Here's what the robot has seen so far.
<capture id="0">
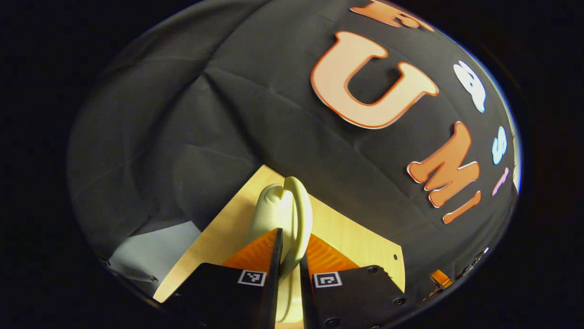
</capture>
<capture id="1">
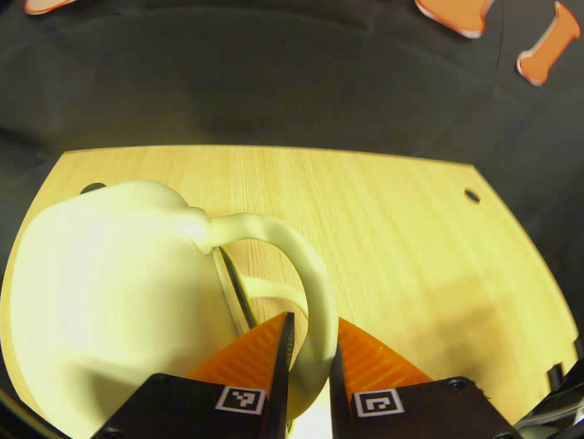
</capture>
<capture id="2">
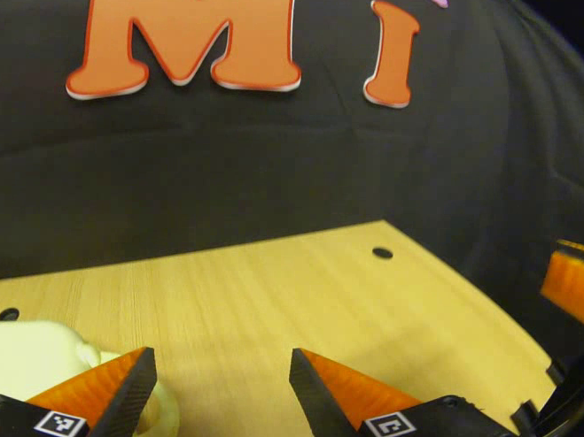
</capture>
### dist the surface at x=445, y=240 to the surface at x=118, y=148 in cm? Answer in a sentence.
Taking depth into account, the surface at x=445, y=240 and the surface at x=118, y=148 are 120.7 cm apart.

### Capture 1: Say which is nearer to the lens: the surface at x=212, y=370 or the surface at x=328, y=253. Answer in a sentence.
Of the surface at x=212, y=370 and the surface at x=328, y=253, the one in front from the camera's view is the surface at x=212, y=370.

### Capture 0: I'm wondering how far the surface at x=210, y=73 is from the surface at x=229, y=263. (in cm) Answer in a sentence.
The Euclidean distance from the surface at x=229, y=263 to the surface at x=210, y=73 measures 49.9 cm.

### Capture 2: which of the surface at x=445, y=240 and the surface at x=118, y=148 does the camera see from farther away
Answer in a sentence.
Of the surface at x=445, y=240 and the surface at x=118, y=148, the one sitting further away is the surface at x=445, y=240.

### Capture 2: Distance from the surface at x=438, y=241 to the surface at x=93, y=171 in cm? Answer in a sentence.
As the crow flies, the surface at x=93, y=171 to the surface at x=438, y=241 is 121.3 cm.

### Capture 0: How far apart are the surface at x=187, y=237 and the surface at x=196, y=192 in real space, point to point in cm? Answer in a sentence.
In the real scene, the surface at x=187, y=237 and the surface at x=196, y=192 are separated by 39.6 cm, point to point.

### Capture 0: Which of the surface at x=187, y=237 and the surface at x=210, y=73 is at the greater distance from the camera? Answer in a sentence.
Looking at the surface at x=187, y=237 and the surface at x=210, y=73, the one further back is the surface at x=187, y=237.

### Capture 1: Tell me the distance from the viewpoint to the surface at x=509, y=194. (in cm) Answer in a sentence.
By my estimate, the surface at x=509, y=194 is 87.7 cm from the camera.

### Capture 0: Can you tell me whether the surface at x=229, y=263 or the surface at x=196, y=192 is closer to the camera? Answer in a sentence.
Comparing how far the surface at x=229, y=263 and the surface at x=196, y=192 are from the camera, the nearer is the surface at x=229, y=263.

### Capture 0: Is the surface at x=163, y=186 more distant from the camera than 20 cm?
yes

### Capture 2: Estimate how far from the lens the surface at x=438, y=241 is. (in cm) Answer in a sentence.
From where the picture was taken, the surface at x=438, y=241 is about 110.0 cm away.

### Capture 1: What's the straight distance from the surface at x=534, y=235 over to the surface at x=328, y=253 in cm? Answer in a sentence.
The estimated distance from the surface at x=328, y=253 to the surface at x=534, y=235 is 134.6 cm.

